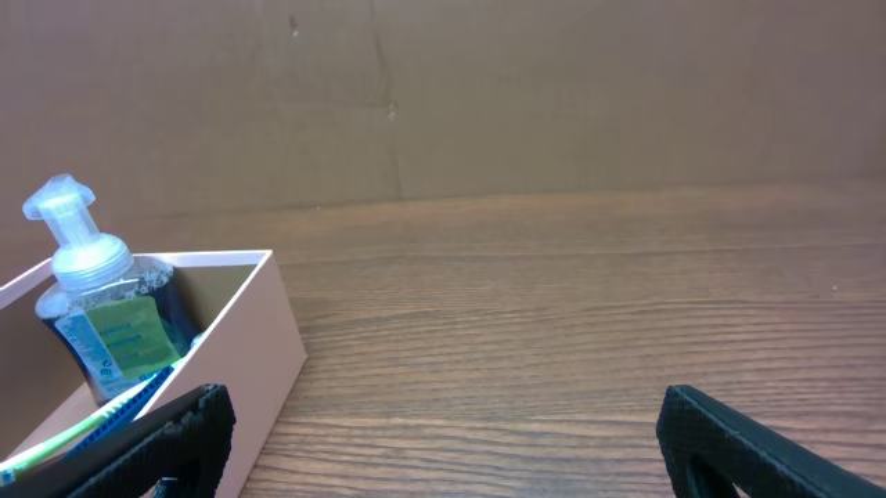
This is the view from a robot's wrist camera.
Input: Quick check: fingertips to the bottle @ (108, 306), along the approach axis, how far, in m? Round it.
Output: roughly 0.18 m
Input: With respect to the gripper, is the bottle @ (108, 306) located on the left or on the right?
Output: left
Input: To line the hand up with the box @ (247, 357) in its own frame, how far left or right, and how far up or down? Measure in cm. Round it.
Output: left by 12 cm, down by 11 cm
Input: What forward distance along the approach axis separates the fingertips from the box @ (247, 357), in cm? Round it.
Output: roughly 16 cm
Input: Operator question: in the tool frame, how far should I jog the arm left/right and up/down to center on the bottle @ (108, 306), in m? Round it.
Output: left by 0.22 m, down by 0.09 m
